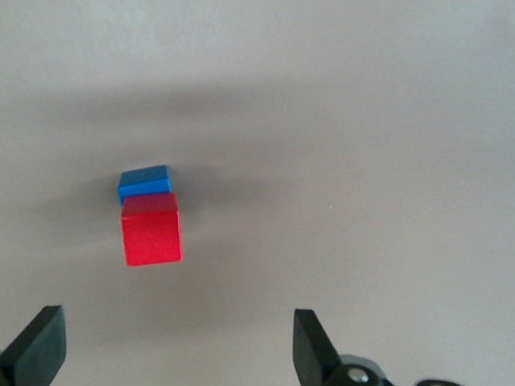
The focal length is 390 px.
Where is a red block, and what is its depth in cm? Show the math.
Pixel: (151, 224)
Edges: (148, 195), (155, 263)
Size in the image = sqrt((155 - 148)**2 + (263 - 195)**2) = 68 px
Actual size ~ 6.2 cm
Distance from the camera = focal length * actual size / size in the image = 390 * 6.2 / 68 = 35.6 cm
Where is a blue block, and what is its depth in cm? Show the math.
Pixel: (149, 180)
Edges: (118, 189), (168, 176)
Size in the image = sqrt((168 - 118)**2 + (189 - 176)**2) = 52 px
Actual size ~ 4.9 cm
Distance from the camera = focal length * actual size / size in the image = 390 * 4.9 / 52 = 36.8 cm
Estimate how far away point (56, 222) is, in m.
0.42
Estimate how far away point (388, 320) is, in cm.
51.7
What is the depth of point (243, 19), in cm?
38.1
